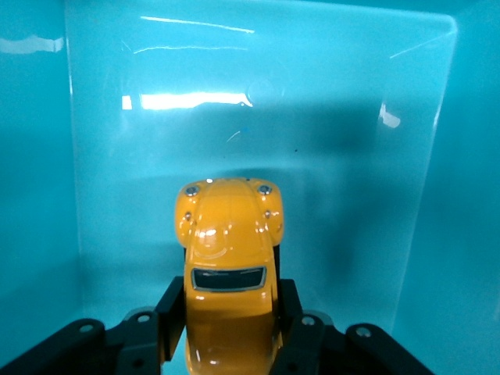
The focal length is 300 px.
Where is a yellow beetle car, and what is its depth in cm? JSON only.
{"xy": [230, 228], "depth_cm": 12.7}
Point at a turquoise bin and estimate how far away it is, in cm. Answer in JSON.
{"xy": [360, 105], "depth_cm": 18.3}
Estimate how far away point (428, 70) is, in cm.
17.8
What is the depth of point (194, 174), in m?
0.190
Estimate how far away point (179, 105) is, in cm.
18.1
